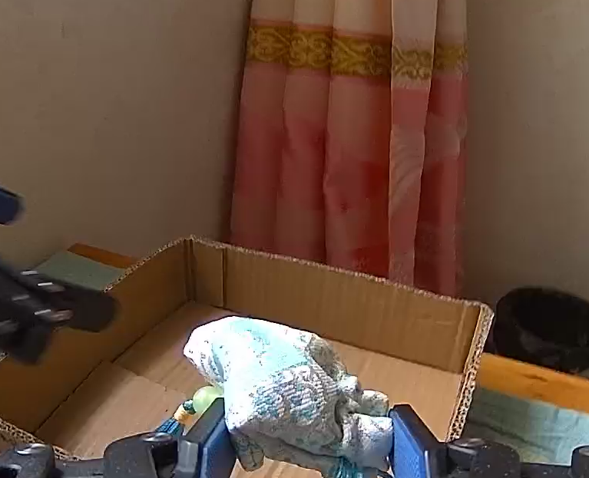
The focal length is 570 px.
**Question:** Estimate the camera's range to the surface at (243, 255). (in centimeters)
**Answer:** 46.0 cm.

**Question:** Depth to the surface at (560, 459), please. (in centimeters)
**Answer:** 35.1 cm.

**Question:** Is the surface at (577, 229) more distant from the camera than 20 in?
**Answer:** Yes.

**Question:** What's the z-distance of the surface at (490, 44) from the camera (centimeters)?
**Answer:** 108.2 cm.

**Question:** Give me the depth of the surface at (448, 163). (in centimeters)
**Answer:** 97.0 cm.

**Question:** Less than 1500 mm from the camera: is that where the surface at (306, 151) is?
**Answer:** Yes.

